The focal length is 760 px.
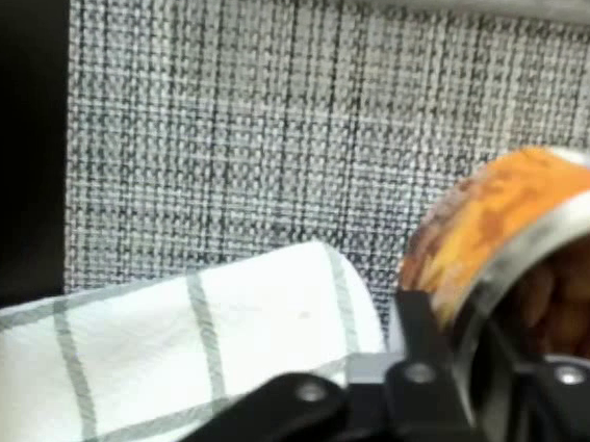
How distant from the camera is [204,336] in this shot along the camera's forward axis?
0.650ft

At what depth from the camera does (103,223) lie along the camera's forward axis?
207 millimetres

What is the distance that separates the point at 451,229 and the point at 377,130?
0.129 feet

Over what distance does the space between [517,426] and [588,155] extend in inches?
3.44

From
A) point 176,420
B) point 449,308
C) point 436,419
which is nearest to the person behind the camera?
point 436,419

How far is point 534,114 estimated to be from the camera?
0.20 meters

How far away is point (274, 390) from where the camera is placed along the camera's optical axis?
0.12 metres

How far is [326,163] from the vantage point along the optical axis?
204 millimetres

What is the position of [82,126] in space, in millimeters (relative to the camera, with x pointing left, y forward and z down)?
(55, 201, -24)

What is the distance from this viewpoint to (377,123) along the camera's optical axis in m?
0.20

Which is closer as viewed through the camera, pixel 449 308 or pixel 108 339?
pixel 449 308

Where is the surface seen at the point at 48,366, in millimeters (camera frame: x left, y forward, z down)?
(65, 200, 38)

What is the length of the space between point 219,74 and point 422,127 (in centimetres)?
5.5

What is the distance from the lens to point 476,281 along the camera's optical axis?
15.2 centimetres

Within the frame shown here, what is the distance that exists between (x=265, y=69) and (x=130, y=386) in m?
0.09

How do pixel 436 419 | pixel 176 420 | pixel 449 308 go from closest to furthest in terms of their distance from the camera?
pixel 436 419 → pixel 449 308 → pixel 176 420

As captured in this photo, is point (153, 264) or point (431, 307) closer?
point (431, 307)

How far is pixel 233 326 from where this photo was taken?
198 millimetres

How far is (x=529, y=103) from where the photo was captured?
201 millimetres

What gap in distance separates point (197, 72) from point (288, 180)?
3.6 centimetres

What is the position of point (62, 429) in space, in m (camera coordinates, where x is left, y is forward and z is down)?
(0.061, 0.198, 0.055)
